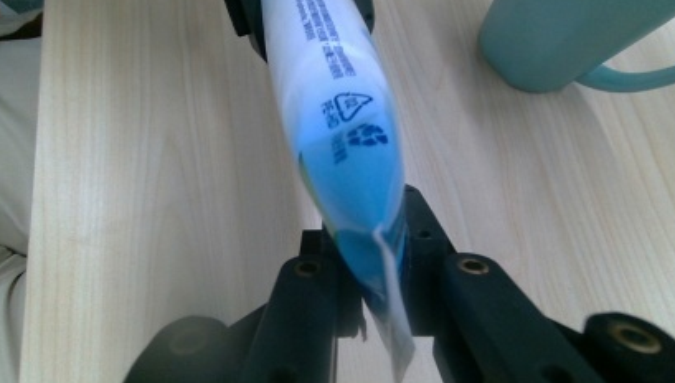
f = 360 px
What's the camera depth reading for point x=190, y=28? Roughly is fine. Answer: 0.23m
If you stretched a string from point x=424, y=302 straight to point x=316, y=91, how long would it be? Roughly is fine. Answer: 0.05m
Say which is nearer to the lens: point x=103, y=337 or point x=424, y=302. Answer: point x=424, y=302
what depth is point x=316, y=91 at
Roughly is fine. Answer: 0.08m
Find the depth of point x=510, y=33. Roughly is fine. Answer: 0.21m
distance camera point x=647, y=226
Roughly is fine. Answer: 0.21m
How far away does point x=382, y=248 sit from the point where this was shot? Roughly is fine. Answer: 0.07m
how far point x=103, y=337 from point x=382, y=248
Roughly is fine. Answer: 0.17m
